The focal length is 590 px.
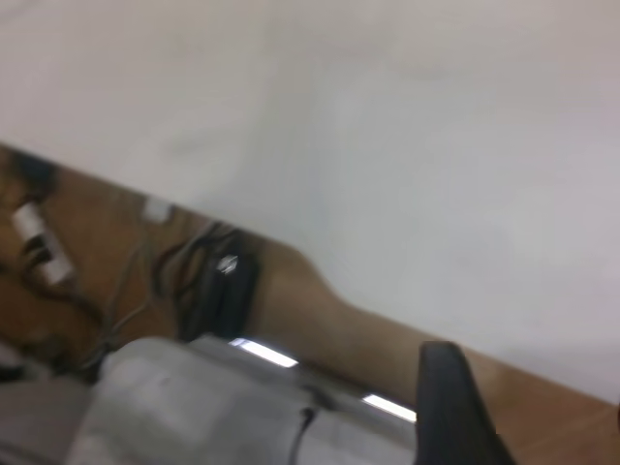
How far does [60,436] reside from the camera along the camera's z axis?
1059mm

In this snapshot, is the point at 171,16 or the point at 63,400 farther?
the point at 63,400

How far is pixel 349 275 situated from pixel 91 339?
128.0 cm

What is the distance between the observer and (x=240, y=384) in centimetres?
77.7

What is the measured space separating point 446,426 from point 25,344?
5.512 feet

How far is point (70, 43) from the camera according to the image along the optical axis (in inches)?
20.92

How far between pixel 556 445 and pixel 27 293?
4.461 feet

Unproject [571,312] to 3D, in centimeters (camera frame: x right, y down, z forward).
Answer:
(17.1, 4.8, 38.2)

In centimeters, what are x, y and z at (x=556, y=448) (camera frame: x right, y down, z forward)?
(52.5, 43.9, 124.0)

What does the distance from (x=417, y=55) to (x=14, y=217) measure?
152.6 centimetres

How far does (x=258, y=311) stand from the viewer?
141.1 cm

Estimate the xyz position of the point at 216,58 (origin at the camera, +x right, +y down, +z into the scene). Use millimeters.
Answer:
(-72, -147, 485)

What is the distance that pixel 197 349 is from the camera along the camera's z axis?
872 mm

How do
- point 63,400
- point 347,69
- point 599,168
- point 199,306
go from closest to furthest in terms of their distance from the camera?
point 599,168
point 347,69
point 63,400
point 199,306

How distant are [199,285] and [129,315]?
0.701 ft

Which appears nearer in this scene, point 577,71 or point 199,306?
point 577,71

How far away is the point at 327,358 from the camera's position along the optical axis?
1.349 meters

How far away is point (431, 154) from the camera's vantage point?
423 mm

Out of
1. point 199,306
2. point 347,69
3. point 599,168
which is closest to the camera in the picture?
point 599,168

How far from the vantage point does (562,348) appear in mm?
380

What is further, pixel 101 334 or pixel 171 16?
pixel 101 334

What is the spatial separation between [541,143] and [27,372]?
54.13 inches

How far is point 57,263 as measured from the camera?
1599 millimetres
